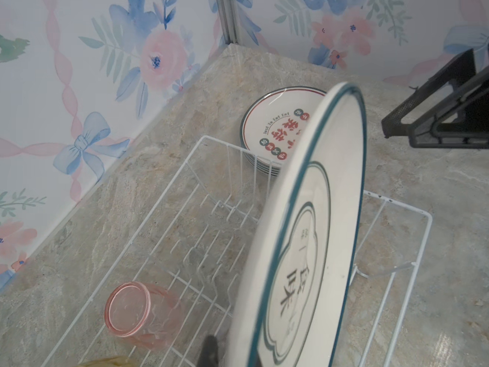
(1) If the left half of the photo were blacked out, could you still see the pink tumbler?
Solution: No.
(2) Gust hitting the pink tumbler on its outward-facing side: would it move right or left in the photo?
Solution: Right.
